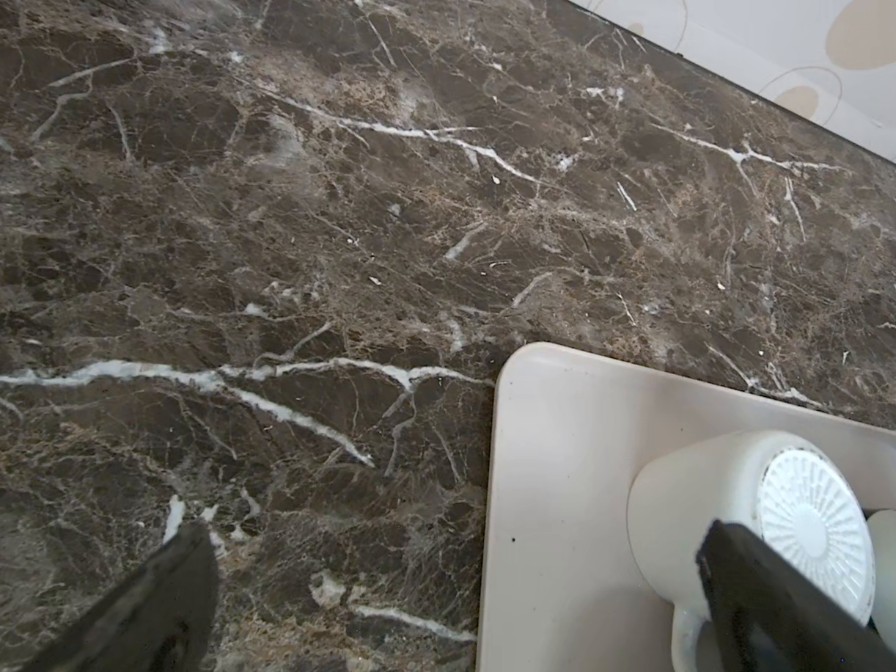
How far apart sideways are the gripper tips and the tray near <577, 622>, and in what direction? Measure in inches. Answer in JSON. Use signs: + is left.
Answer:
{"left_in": -2.5}
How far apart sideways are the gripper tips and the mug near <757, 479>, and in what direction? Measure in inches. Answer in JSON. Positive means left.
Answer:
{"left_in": -5.6}
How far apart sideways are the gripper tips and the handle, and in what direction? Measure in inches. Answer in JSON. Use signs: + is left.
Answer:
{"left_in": -5.0}
